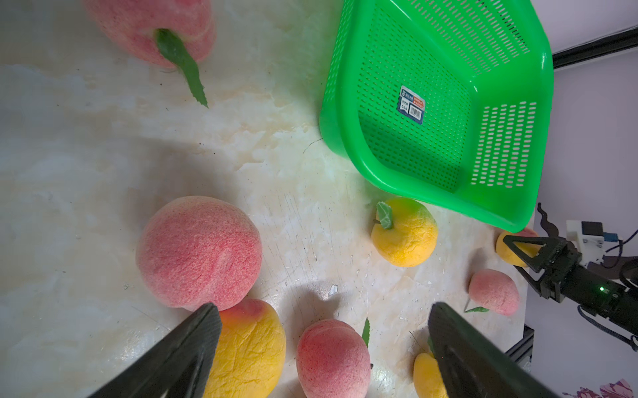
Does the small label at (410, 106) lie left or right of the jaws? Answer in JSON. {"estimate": "right"}
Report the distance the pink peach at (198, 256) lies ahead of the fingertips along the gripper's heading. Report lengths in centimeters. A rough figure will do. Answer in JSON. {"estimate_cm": 4}
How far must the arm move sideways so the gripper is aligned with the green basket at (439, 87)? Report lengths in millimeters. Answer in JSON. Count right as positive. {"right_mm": 179}
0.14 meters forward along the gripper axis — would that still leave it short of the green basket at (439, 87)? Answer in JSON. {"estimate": true}
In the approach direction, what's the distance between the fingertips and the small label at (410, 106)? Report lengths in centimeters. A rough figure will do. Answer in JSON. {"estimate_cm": 26}
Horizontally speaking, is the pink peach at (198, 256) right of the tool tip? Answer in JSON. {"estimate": false}
